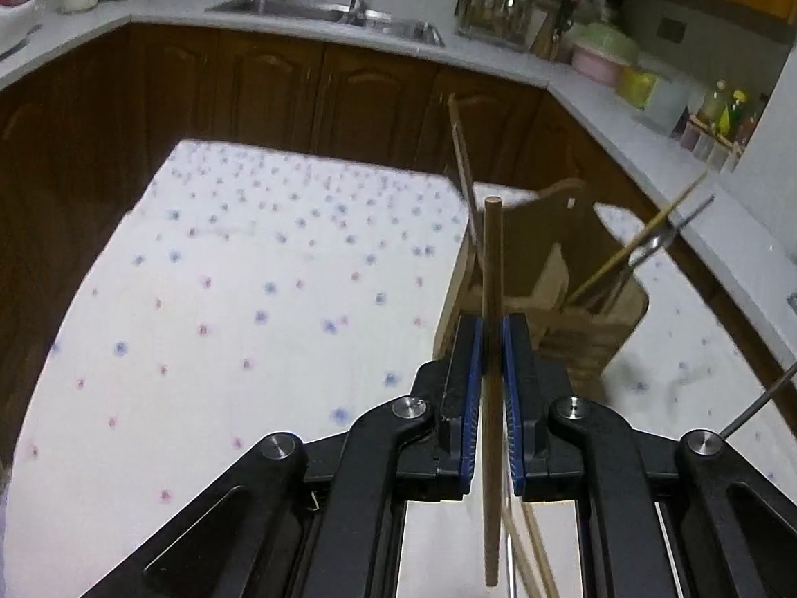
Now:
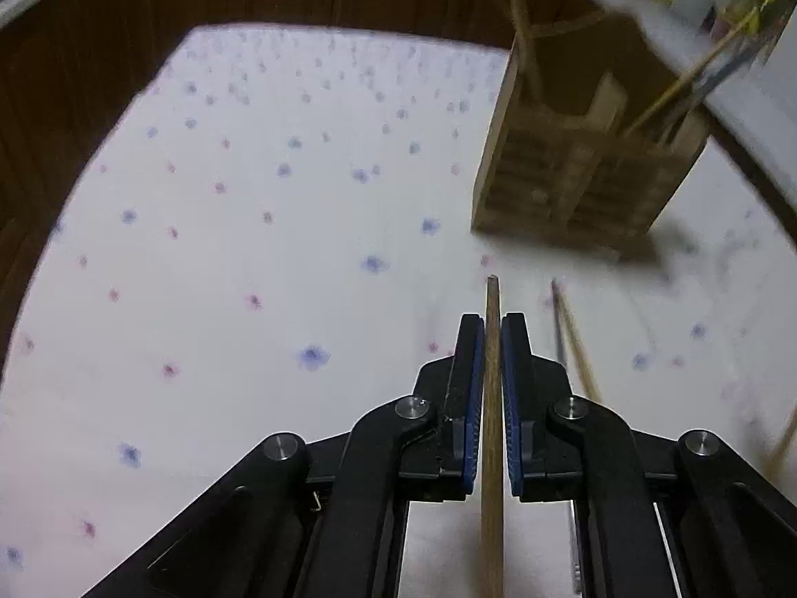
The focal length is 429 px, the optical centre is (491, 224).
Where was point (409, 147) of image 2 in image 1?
[376, 296]
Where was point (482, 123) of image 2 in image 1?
[446, 268]
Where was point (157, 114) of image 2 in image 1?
[143, 240]
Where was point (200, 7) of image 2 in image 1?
[189, 98]
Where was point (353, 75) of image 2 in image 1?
[326, 213]
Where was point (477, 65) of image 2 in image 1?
[445, 203]
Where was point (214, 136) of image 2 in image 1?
[197, 273]
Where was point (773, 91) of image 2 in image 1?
[742, 196]
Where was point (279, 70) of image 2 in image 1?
[257, 204]
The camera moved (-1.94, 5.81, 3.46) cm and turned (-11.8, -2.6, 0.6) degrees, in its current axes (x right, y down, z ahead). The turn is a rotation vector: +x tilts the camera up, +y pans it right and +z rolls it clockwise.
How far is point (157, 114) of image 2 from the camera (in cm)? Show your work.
Match in image 1: (143, 240)
Lens distortion: too large to triangulate
Depth ≈ 31.7 cm
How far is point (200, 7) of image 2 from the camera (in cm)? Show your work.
Match in image 1: (189, 98)
Lens distortion: too large to triangulate
Depth ≈ 92.1 cm
